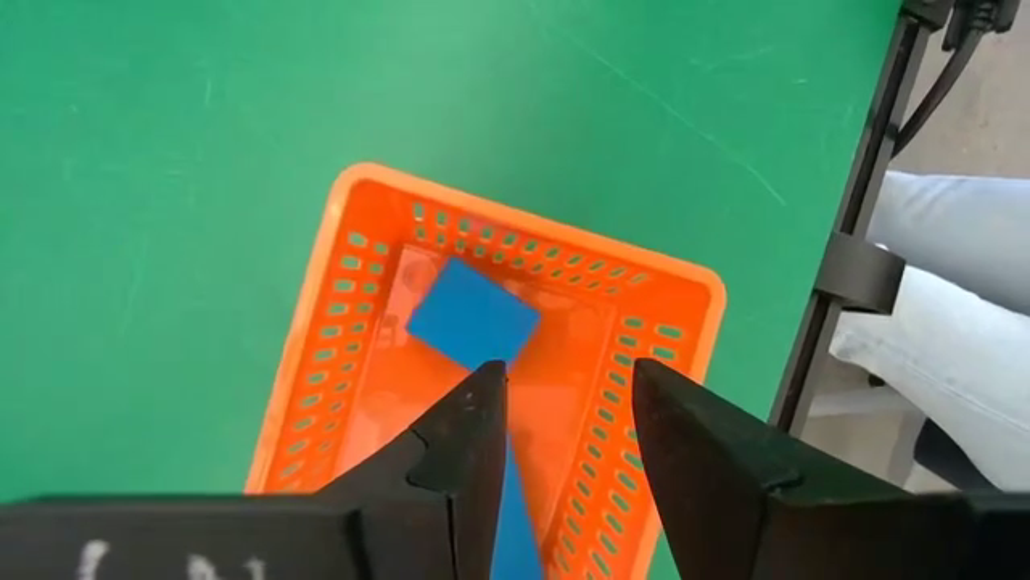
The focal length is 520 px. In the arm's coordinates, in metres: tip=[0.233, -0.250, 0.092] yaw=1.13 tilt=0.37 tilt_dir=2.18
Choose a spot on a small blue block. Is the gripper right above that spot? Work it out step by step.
Small blue block: at (470, 321)
Where the gripper would land: (509, 343)
Offset right in the picture ≈ -0.014 m
Offset up in the picture ≈ 0.008 m
Picture right, in the arm's axes = (cos(yaw), sin(yaw)) = (cos(1.13), sin(1.13)) = (0.427, 0.904)
Picture up, in the arm's axes = (-sin(yaw), cos(yaw)) = (-0.904, 0.427)
Move = offset right · picture right + offset up · picture up = -0.014 · (0.427, 0.904) + 0.008 · (-0.904, 0.427) = (-0.013, -0.009) m
New position = tip + move = (0.233, -0.250) + (-0.013, -0.009) = (0.220, -0.259) m
Length of the move = √((-0.013)² + (-0.009)²) = 0.016 m
Lined up (within 0.02 m)? 0.016 < 0.02, so yes
